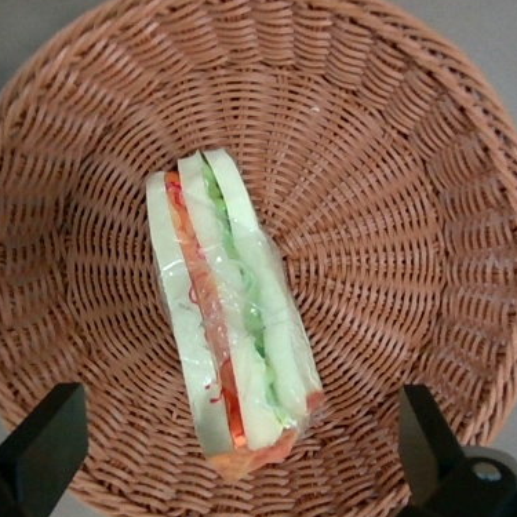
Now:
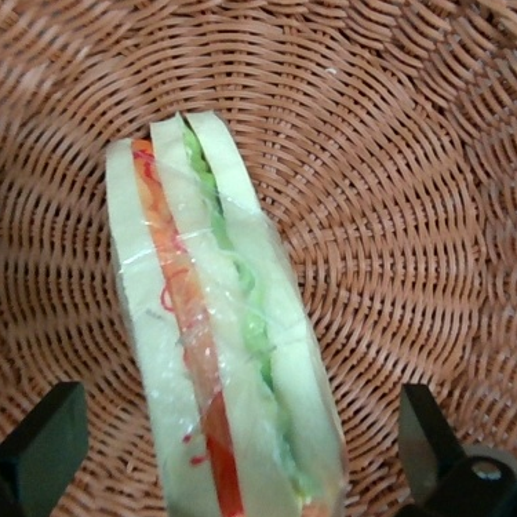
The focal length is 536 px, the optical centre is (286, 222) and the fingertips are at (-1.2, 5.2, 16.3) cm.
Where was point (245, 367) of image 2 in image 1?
[244, 340]
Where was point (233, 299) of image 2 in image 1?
[237, 295]
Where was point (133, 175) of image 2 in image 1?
[166, 202]
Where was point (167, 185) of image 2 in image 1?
[191, 210]
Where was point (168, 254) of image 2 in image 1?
[193, 262]
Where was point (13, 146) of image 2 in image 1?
[76, 178]
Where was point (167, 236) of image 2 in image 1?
[192, 249]
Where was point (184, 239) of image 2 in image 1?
[204, 251]
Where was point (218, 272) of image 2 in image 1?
[227, 275]
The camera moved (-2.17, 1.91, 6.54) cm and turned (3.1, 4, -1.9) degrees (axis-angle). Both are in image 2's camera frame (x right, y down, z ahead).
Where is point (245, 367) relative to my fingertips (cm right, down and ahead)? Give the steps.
In image 1: (244, 340)
Lens distortion: small
With the camera's turn undone = (244, 340) rotated by (-3.1, -4, 1.9) degrees = (201, 370)
Parallax in x = 201 - 245 = -44 px
Pixels from centre = 201 - 286 = -85 px
Depth = (focal length × move right - pixels from centre × move ahead) / parallax = (536 × (-2.17) - (-85) × 6.54) / (-44) = (-1163.12 - (-555.9)) / (-44) = -607.22 / (-44) = 13.8 cm
Right of the camera = (x - centre x) × depth / focal length = (245 - 286) × 13.8 / 536 = -1.1 cm
Down from the camera = (y - centre y) × depth / focal length = (367 - 222) × 13.8 / 536 = 3.7 cm
Offset = (right, down, depth) - fingertips = (-1.1, 3.7, 13.8) - (-1.2, 5.2, 16.3) = (0.1, -1.5, -2.5) cm
Would the fingertips close on that exact spot? no
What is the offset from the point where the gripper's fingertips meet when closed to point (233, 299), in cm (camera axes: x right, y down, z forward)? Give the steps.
In image 1: (237, 295)
Lens distortion: small
With the camera's turn undone = (237, 295) rotated by (-3.1, -4, 1.9) degrees = (195, 323)
Parallax in x = 195 - 233 = -38 px
Pixels from centre = 195 - 286 = -91 px
Depth = (focal length × move right - pixels from centre × move ahead) / parallax = (536 × (-2.17) - (-91) × 6.54) / (-38) = (-1163.12 - (-595.14)) / (-38) = -567.98 / (-38) = 14.9 cm
Right of the camera = (x - centre x) × depth / focal length = (233 - 286) × 14.9 / 536 = -1.5 cm
Down from the camera = (y - centre y) × depth / focal length = (299 - 222) × 14.9 / 536 = 2.1 cm
Offset = (right, down, depth) - fingertips = (-1.5, 2.1, 14.9) - (-1.2, 5.2, 16.3) = (-0.3, -3.1, -1.4) cm
Would the fingertips close on that exact spot? no
